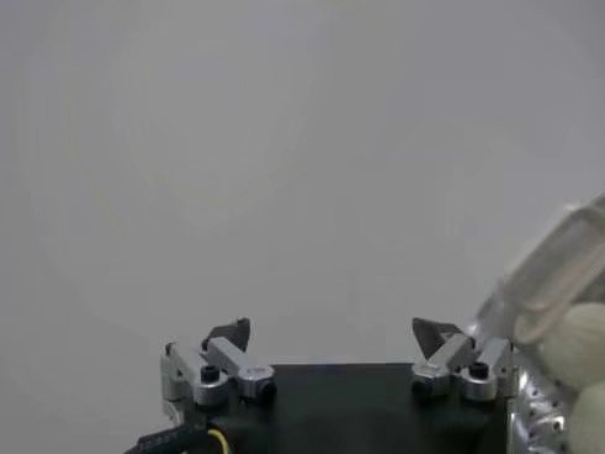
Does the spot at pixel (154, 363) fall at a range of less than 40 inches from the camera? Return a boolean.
true

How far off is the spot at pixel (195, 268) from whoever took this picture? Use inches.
23.5 inches

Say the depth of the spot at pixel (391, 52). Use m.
0.647 meters

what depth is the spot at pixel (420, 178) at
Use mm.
627 millimeters

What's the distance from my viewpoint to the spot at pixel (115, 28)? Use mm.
632 millimeters

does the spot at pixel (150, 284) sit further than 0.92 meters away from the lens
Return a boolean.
false

